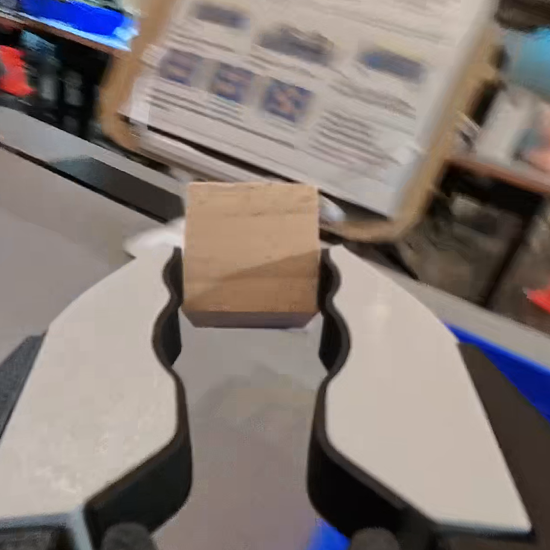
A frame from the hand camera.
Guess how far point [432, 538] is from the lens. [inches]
~2.5 inches

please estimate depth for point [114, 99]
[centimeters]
~49.1 centimeters

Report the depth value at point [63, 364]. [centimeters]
~8.5 centimeters

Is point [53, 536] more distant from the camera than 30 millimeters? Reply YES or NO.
YES

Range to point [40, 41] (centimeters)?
~225.6 centimeters

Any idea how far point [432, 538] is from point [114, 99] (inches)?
~20.2 inches

